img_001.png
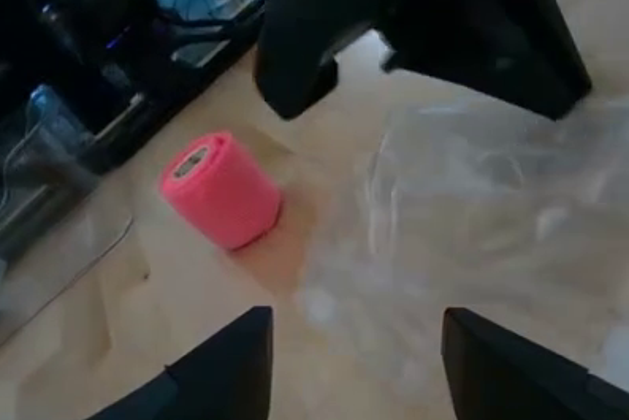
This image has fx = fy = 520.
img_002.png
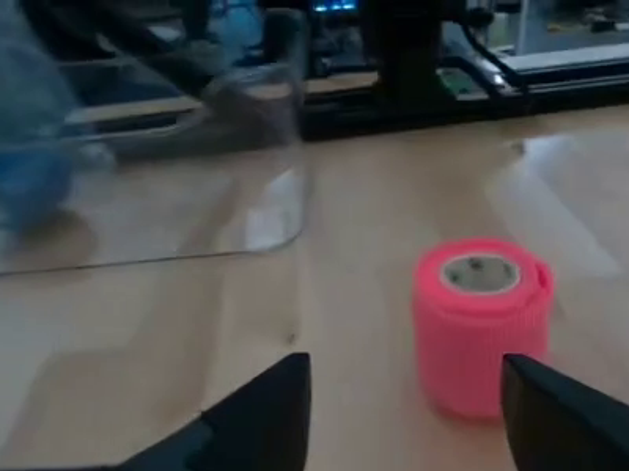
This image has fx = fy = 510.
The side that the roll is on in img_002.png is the right.
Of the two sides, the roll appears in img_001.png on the left.
